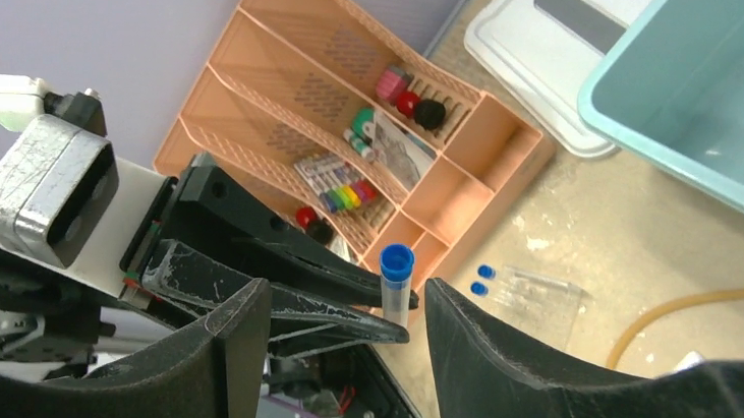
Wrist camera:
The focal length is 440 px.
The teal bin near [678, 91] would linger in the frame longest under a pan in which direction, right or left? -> Right.
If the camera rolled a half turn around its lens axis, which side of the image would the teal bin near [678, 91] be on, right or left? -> Left.
